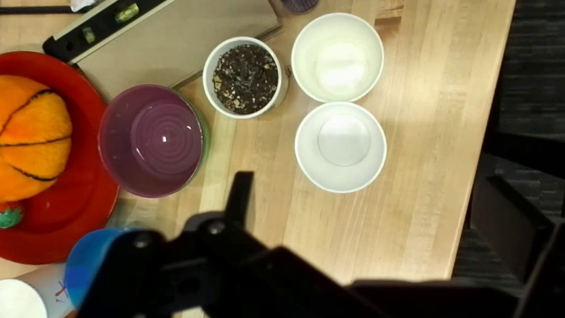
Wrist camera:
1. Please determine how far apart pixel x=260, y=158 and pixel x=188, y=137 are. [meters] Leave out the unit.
0.085
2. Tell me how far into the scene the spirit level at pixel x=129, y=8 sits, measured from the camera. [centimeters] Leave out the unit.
45.1
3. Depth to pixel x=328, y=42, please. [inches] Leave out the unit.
15.8
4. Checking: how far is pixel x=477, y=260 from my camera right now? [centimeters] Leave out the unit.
135.9
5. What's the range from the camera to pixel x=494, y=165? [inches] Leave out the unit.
51.7
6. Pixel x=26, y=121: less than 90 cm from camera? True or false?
true
